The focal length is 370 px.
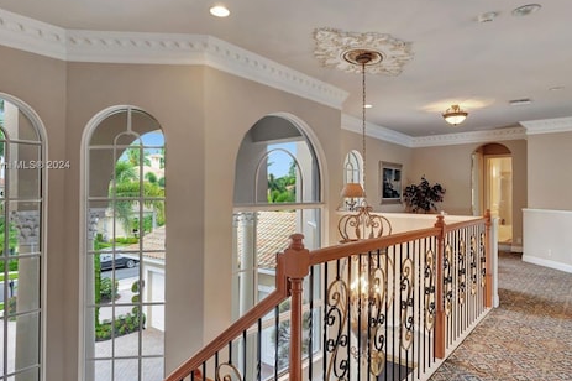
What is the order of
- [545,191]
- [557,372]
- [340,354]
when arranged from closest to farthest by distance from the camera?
[557,372]
[340,354]
[545,191]

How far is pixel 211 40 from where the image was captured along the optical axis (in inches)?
138

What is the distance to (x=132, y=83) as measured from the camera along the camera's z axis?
365 centimetres

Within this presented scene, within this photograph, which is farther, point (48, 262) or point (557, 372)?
point (48, 262)

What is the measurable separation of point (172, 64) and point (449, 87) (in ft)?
12.0

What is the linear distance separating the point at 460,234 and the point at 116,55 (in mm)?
3803

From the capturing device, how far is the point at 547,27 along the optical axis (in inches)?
120

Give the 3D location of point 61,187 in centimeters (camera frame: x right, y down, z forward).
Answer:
(-209, -4, 363)

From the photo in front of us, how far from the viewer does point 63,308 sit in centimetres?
367

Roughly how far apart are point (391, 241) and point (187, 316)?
2.25 metres

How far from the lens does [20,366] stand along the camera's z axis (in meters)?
3.58

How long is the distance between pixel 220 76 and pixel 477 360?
3.47 metres

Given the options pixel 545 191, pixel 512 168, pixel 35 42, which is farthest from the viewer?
pixel 512 168

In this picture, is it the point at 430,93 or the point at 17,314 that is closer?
the point at 17,314

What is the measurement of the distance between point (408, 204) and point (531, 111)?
153 inches

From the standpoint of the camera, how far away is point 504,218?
9727mm

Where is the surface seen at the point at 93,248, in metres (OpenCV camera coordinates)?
(-1.86, 0.55, 3.80)

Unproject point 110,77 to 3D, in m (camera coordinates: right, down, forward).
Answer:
(-1.68, -1.10, 3.64)

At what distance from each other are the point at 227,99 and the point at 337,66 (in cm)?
134

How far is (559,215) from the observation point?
276 inches

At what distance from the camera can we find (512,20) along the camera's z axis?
2917 mm

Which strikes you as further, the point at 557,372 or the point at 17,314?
the point at 17,314

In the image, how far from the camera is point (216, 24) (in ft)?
10.5
